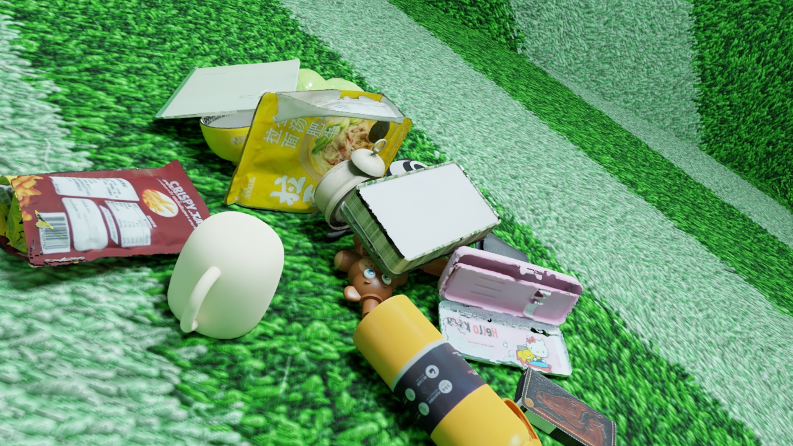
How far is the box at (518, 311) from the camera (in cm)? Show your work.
Edges: (438, 282), (572, 308)
True span: about 17.7 cm
Span in pixels = sqrt((572 - 438)^2 + (308 - 282)^2) = 136 px
Focal length: about 570 px
Distance from the camera = focal length * true span / span in pixels = 570 * 17.7 / 136 = 74.2 cm
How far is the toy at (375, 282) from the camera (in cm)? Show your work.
Edges: (339, 251), (387, 299)
True span: about 8.1 cm
Span in pixels = sqrt((387 - 339)^2 + (299 - 251)^2) = 68 px
Distance from the camera = focal length * true span / span in pixels = 570 * 8.1 / 68 = 67.9 cm
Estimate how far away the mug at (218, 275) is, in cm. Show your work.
Edges: (225, 211), (225, 339)
True span: about 12.1 cm
Span in pixels = 339 - 211 = 128 px
Distance from the camera = focal length * true span / span in pixels = 570 * 12.1 / 128 = 53.9 cm
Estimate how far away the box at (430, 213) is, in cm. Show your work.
Edges: (359, 239), (476, 186)
True span: about 16.2 cm
Span in pixels = sqrt((476 - 359)^2 + (239 - 186)^2) = 128 px
Distance from the camera = focal length * true span / span in pixels = 570 * 16.2 / 128 = 72.1 cm
